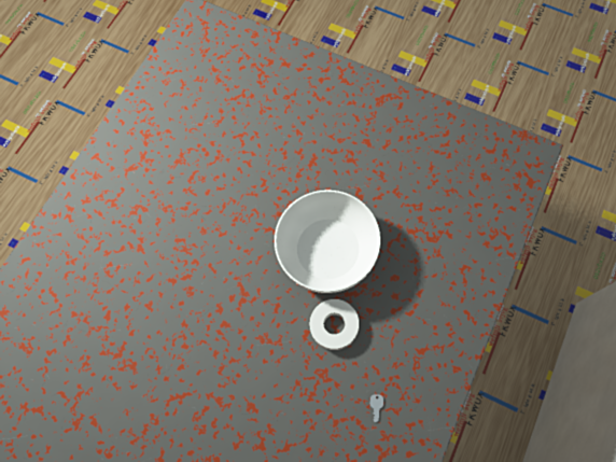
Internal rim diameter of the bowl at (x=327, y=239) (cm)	15.1 cm
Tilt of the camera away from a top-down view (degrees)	18°
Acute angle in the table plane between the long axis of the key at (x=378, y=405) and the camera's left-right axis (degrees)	84°
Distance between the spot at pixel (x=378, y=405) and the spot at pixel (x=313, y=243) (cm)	25.6 cm
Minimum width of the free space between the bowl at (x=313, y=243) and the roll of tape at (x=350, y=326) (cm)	1.3 cm
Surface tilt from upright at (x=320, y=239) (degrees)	90°
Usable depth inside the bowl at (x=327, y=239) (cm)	5.0 cm
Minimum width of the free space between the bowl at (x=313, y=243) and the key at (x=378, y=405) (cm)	15.3 cm
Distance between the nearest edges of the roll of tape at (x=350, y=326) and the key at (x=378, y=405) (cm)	7.7 cm
